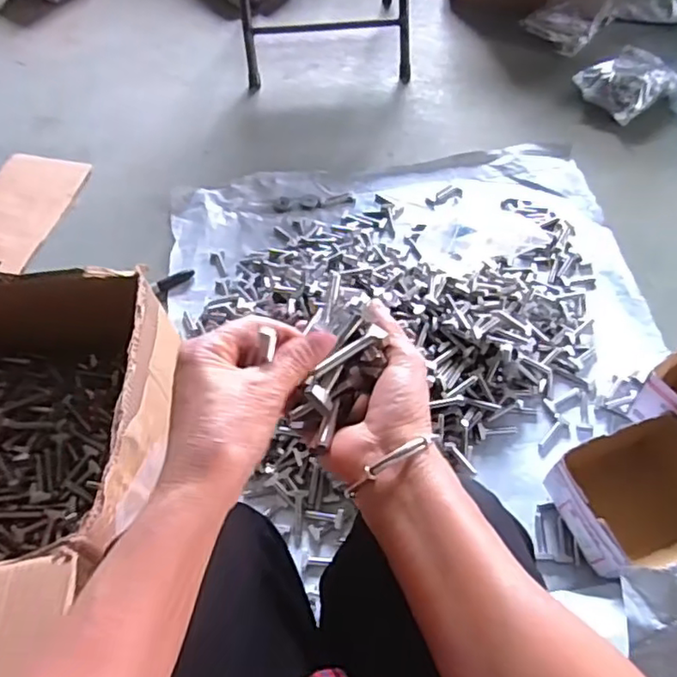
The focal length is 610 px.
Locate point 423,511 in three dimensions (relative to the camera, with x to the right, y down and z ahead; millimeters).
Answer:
(47, 93, 323)

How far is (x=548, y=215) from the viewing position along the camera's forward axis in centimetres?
97.6

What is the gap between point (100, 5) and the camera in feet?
4.896

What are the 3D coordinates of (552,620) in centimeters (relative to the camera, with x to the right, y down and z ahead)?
(10.2, 13.3, 27.8)

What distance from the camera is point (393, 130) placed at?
1121 mm

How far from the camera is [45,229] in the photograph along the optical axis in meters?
1.053

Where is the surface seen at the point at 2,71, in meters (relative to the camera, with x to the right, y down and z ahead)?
(-0.697, -0.558, 1.336)

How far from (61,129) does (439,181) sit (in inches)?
29.03

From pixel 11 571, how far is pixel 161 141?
847 mm

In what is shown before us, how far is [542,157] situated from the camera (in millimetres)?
1055

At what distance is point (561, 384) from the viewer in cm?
80.3

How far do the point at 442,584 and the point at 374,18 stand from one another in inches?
55.03

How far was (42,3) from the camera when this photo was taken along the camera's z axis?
4.917ft

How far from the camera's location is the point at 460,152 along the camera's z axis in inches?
42.82

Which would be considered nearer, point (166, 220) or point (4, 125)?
point (166, 220)

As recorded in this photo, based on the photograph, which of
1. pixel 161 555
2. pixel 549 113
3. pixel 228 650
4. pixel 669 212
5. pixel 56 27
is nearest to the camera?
pixel 161 555

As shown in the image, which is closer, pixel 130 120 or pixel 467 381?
pixel 467 381

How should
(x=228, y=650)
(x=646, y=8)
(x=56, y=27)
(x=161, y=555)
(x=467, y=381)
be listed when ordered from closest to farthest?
(x=161, y=555)
(x=228, y=650)
(x=467, y=381)
(x=646, y=8)
(x=56, y=27)

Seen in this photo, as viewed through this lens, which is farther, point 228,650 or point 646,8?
point 646,8

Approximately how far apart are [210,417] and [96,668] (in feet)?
0.374

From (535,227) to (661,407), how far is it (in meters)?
0.362

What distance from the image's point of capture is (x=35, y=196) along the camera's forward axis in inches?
42.86

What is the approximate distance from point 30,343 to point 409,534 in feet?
2.252
